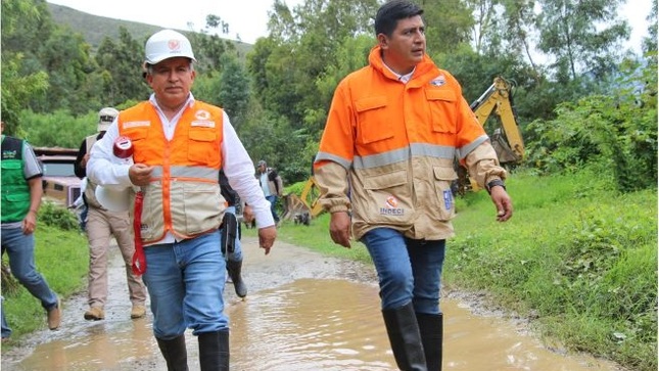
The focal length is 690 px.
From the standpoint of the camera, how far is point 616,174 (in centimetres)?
1045

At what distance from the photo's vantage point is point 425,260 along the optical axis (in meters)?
3.56

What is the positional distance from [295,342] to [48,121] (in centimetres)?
3454

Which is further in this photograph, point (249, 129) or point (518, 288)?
point (249, 129)

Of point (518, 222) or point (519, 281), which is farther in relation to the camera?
point (518, 222)

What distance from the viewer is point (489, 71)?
1073 inches

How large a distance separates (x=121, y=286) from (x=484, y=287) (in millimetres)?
4567

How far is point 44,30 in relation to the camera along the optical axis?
50.2 m

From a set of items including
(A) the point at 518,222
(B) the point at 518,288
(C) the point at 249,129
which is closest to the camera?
(B) the point at 518,288

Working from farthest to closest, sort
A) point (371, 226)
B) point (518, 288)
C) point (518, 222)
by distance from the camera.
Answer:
point (518, 222)
point (518, 288)
point (371, 226)

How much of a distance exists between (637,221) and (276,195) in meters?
12.9

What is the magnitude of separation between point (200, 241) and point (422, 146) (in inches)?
47.9

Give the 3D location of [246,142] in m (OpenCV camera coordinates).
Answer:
(-4.17, -2.16, 34.59)

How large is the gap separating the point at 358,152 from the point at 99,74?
5700 cm

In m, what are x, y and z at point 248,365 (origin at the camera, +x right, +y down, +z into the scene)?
(-0.53, 1.19, 4.54)

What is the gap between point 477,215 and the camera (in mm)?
12672

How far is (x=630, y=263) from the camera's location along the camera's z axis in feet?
16.0

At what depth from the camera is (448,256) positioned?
7918 mm

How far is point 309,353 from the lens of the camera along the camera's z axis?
188 inches

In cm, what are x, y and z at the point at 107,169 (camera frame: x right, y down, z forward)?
(-114, -8, 352)

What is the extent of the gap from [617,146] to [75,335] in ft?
27.1

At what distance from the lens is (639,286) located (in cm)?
457

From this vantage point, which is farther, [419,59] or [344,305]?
[344,305]
